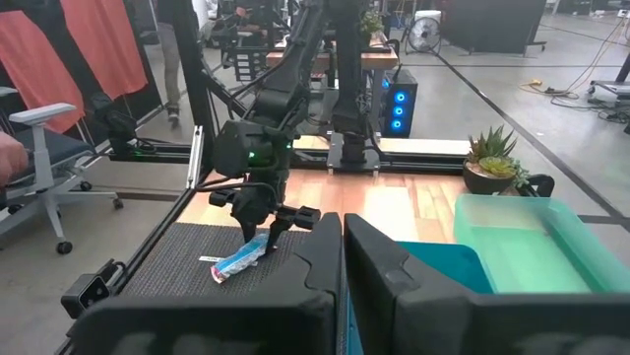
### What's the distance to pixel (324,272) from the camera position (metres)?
Depth: 0.065 m.

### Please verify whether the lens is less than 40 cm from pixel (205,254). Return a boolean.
False

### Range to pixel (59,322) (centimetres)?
Estimated at 134.1 cm.

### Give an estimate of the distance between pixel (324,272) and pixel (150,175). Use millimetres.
Just about 2573 mm.

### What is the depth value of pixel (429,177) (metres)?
Approximately 0.749 m.

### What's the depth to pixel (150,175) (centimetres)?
Roughly 233.6 cm from the viewpoint.

